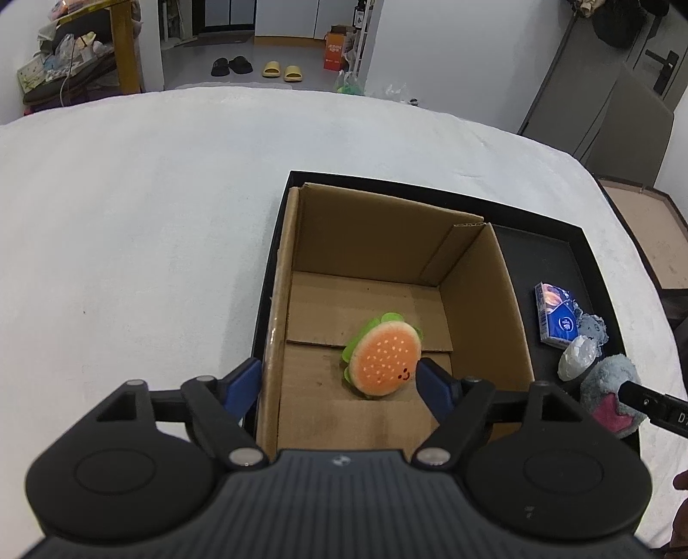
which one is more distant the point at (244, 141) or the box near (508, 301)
The point at (244, 141) is further away.
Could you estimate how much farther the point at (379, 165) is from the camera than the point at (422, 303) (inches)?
by 5.4 inches
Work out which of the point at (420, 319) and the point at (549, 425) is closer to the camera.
The point at (549, 425), it seems.
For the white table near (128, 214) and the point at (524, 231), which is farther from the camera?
The point at (524, 231) is deeper.
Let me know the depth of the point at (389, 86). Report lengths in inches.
I'd say 49.9 inches.
